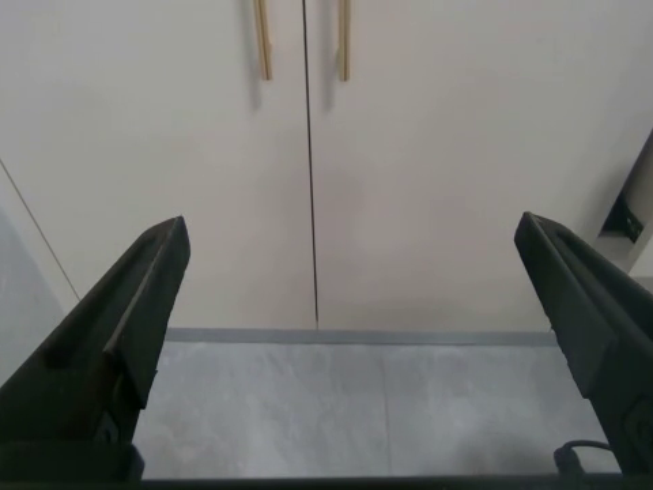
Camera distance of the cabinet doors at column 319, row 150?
54.3 cm.
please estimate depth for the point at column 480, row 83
48.6 cm.
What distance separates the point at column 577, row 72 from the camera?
47.7 cm.
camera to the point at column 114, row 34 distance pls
46.3 cm.
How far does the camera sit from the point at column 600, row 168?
55.2 cm.
